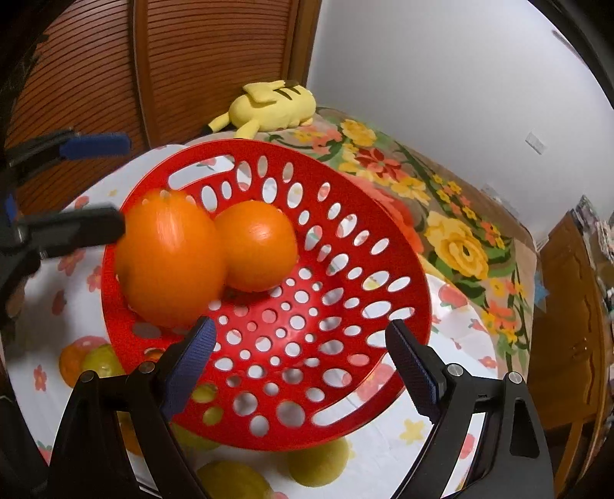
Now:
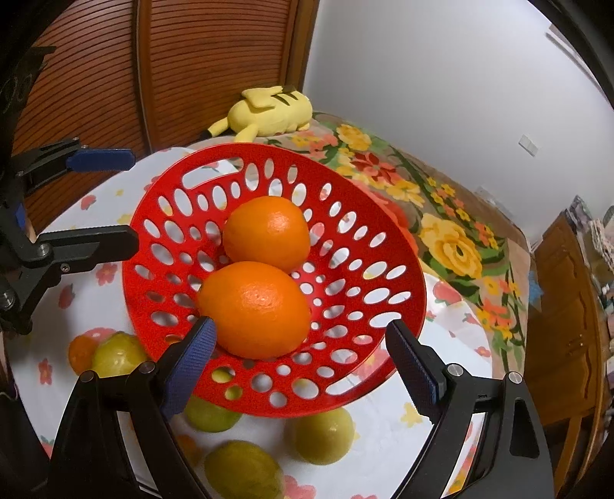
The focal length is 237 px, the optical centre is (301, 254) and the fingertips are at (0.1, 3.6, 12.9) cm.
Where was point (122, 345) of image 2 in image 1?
[107, 359]
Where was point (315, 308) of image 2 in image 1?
[310, 318]
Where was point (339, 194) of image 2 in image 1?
[338, 194]
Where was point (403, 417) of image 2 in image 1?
[403, 434]
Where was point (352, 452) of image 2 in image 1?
[347, 471]
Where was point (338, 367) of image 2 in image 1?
[329, 390]
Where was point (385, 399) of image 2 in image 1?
[384, 418]
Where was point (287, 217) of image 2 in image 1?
[273, 222]
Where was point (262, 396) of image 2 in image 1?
[243, 421]
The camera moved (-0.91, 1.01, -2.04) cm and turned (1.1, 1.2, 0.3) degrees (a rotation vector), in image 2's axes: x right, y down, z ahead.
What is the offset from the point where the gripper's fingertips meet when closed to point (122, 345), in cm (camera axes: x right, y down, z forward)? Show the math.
Same point in image 1: (107, 359)
Lens distortion: too large to triangulate
Estimated depth ≈ 13.5 cm
Right of the camera ≈ -13.9 cm
Down from the camera ≈ 7.1 cm
Offset = (right, down, depth) - fingertips = (-13.9, 7.1, 13.5) - (0.1, 3.6, 12.9) = (-14.0, 3.5, 0.6) cm
Would closing now pinch that exact spot? no
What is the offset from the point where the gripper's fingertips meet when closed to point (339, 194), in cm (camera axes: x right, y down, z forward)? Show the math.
Same point in image 1: (338, 194)
Lens distortion: small
Corrected for the turn = (338, 194) rotated by (-1.1, -1.2, -0.3) degrees = (332, 199)
Parallax in x = 332 - 339 = -7 px, too small to triangulate
Estimated depth ≈ 24.4 cm
Right of the camera ≈ 4.1 cm
Down from the camera ≈ -6.4 cm
Offset = (right, down, depth) - fingertips = (4.1, -6.4, 24.4) - (0.1, 3.6, 12.9) = (4.0, -10.0, 11.5) cm
Would closing now pinch that exact spot? no
